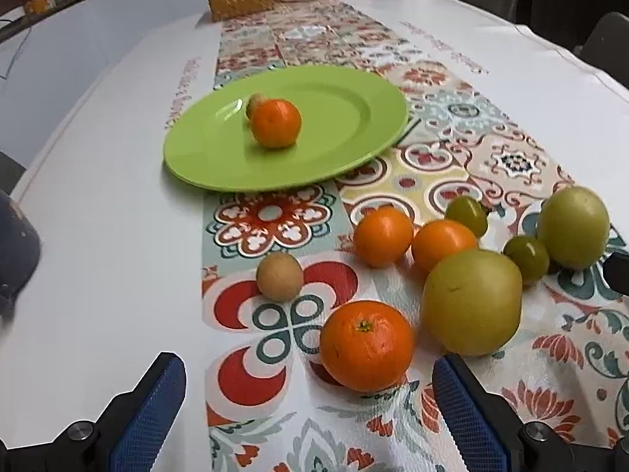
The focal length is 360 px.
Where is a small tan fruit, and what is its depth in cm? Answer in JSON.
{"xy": [278, 273], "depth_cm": 18.9}
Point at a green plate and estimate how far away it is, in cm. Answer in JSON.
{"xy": [354, 113], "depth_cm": 31.3}
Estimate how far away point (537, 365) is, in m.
0.154
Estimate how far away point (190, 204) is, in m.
0.271
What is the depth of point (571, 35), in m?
1.475
